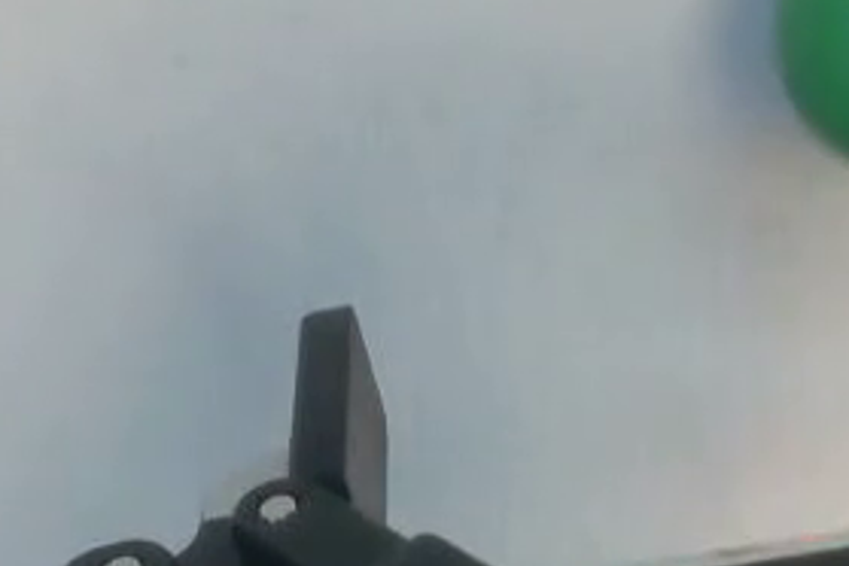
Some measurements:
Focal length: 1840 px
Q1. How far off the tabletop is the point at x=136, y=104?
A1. Measured up from the tabletop, the point at x=136, y=104 is at 0.0 cm.

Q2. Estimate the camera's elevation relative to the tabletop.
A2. The lens's height over the tabletop is 27.4 cm.

